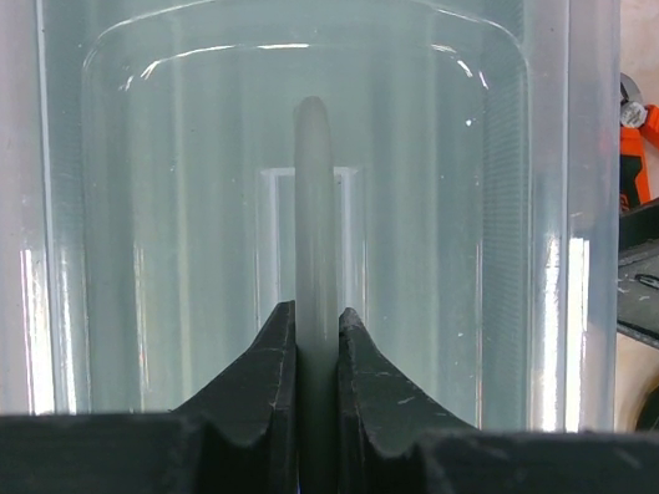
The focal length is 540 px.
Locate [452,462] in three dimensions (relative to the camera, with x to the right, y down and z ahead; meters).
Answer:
(0.009, 0.015, 0.038)

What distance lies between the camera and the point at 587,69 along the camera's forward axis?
161mm

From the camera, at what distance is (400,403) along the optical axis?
82mm

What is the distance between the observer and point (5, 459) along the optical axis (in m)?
0.032

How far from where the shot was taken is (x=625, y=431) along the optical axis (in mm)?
382

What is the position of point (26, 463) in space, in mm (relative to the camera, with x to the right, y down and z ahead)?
(-18, 13, 32)

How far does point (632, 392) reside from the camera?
384mm

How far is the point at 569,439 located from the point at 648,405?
0.413 m

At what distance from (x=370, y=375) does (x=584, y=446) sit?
0.064 m

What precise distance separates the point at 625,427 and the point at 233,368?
38.3 centimetres

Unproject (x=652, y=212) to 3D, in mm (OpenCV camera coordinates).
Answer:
(160, -17, 269)

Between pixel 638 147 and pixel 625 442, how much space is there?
0.376m

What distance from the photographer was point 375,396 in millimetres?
86

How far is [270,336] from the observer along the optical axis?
11.8cm

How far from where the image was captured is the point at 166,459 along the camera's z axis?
35 millimetres

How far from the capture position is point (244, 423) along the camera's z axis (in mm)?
72

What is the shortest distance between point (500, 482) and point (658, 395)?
414mm

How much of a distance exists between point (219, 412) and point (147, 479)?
4.6 centimetres
